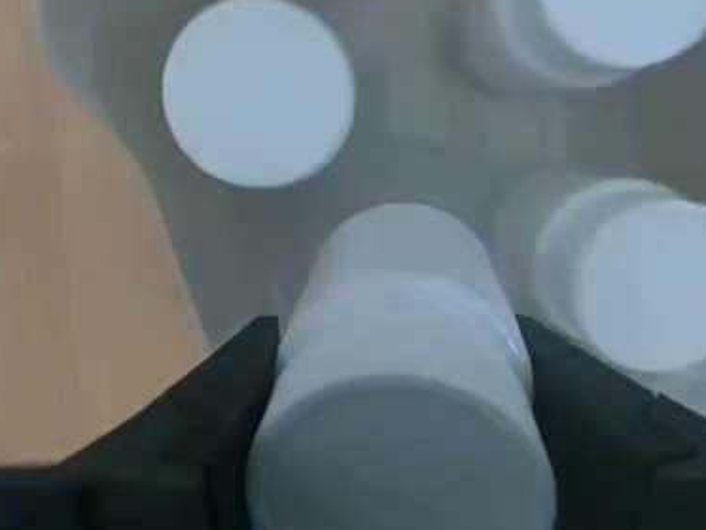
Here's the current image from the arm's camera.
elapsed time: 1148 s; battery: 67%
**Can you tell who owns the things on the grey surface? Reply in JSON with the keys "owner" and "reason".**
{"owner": null, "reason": "The photo can't show who owns them, so I can't tell."}

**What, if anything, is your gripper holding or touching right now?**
A whitish, rounded container-like object is held between the two dark fingers.

**So is point x=362, y=247 further from the camera than 20 cm, would you say? Answer yes or no.**
No

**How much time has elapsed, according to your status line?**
1148 s

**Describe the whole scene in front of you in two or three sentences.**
Several white, round-topped objects that look like bottles or jars stand on a greyish surface, with light wood-coloured material to the left. Two dark gripper fingers come in from the lower corners, with one of the whitish objects between them. The image is somewhat blurry.

